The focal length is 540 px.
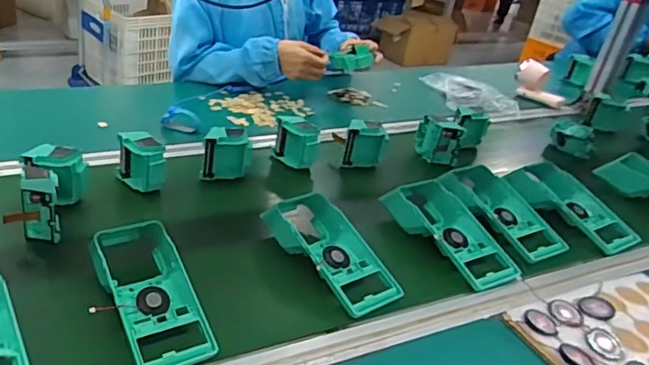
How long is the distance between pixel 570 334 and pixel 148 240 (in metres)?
0.490

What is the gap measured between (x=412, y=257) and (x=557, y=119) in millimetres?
849

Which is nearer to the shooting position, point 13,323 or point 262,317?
point 13,323

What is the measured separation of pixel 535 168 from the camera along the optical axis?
3.398 ft

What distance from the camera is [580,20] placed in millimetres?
2206

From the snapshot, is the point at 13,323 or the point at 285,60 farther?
the point at 285,60

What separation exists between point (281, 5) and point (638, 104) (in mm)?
1050

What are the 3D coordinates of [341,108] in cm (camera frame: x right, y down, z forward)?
(3.3, -17.7, 128.3)

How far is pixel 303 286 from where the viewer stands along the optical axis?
0.668 meters

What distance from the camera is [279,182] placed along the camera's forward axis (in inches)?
36.05

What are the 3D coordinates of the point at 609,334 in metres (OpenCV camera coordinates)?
(0.308, 0.168, 0.676)

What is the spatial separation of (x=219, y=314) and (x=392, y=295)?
0.685ft

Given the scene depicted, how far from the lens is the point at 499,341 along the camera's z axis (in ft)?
2.116

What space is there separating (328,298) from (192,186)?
0.293 meters

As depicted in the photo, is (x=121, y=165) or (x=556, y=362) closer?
(x=556, y=362)

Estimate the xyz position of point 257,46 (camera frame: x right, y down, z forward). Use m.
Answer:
(-0.149, -0.296, 1.140)

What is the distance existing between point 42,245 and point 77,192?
3.64 inches

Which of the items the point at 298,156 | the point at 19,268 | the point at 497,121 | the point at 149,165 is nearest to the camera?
the point at 19,268

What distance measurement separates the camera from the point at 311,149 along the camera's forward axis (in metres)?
0.908

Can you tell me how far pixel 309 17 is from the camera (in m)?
1.368

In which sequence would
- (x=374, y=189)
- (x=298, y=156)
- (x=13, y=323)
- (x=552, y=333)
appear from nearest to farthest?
(x=13, y=323) < (x=552, y=333) < (x=298, y=156) < (x=374, y=189)

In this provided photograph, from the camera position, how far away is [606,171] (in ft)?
3.578

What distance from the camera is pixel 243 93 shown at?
119.6 cm
